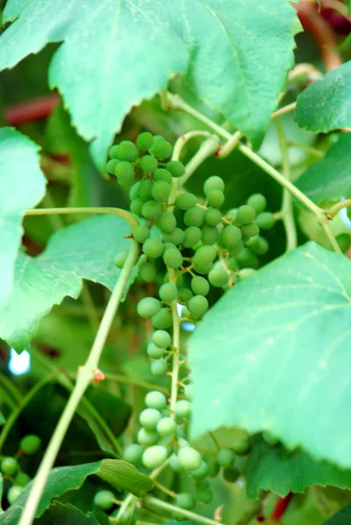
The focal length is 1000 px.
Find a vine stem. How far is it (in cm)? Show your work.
Position in the image: (286, 194)
Opposite edges: (277, 119), (291, 248)
Span in pixels = √((291 - 277)² + (248 - 119)²) = 130 px
Physical span ≈ 6.4 cm
Distance from the camera = focal length · physical span / span in pixels = 1000 · 6.4 / 130 = 49.2 cm
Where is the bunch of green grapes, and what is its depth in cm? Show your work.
Position in the image: (184, 282)
Opposite edges: (168, 143), (186, 507)
Span in pixels = √((186 - 168)² + (507 - 143)²) = 364 px
Physical span ≈ 15.4 cm
Distance from the camera = focal length · physical span / span in pixels = 1000 · 15.4 / 364 = 42.3 cm
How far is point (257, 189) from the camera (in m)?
0.561
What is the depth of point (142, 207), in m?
0.415
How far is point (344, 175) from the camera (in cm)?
49.1
